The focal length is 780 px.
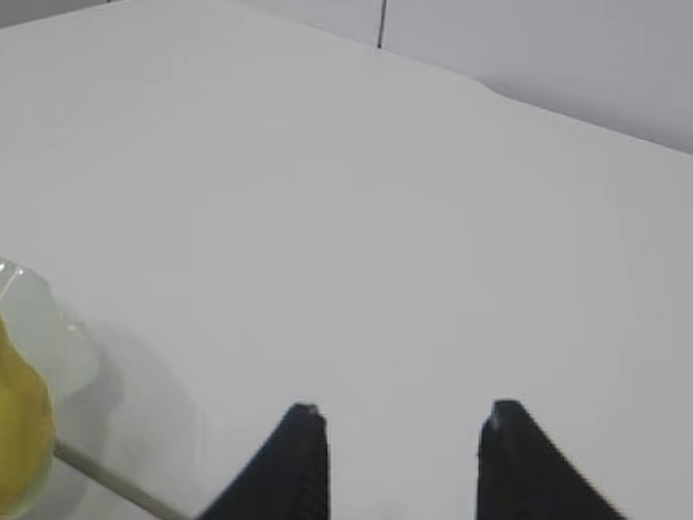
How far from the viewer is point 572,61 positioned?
770 millimetres

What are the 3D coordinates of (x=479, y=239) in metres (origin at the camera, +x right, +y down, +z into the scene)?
(0.096, -0.015, 0.557)

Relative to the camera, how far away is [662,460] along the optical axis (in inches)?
15.33

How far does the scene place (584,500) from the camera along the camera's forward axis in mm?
86

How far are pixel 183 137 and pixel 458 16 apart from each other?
34.0 centimetres

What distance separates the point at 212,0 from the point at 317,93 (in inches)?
11.51

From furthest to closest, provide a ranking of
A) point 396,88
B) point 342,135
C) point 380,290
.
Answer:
point 396,88, point 342,135, point 380,290

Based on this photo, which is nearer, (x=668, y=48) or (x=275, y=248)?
(x=275, y=248)

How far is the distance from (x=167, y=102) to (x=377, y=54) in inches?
10.42

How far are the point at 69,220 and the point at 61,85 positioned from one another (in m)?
0.233

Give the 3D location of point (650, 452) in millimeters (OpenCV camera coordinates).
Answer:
(157, 99, 393)

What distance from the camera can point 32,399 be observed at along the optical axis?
27.6 centimetres

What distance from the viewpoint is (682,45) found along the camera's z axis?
2.305ft

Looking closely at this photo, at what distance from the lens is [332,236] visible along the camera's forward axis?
0.547 meters

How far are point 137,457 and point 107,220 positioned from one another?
0.703ft

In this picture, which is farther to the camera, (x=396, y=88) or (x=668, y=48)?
(x=396, y=88)

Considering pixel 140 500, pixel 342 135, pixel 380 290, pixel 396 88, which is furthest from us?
pixel 396 88

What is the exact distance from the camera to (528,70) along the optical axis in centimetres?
80.1

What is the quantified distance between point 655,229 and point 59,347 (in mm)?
436

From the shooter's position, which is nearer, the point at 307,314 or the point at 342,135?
the point at 307,314

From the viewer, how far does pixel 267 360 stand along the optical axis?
0.435 m

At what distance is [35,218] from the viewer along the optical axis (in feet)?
1.757

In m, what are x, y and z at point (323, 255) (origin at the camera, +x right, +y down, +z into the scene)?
(-0.015, -0.003, 0.527)
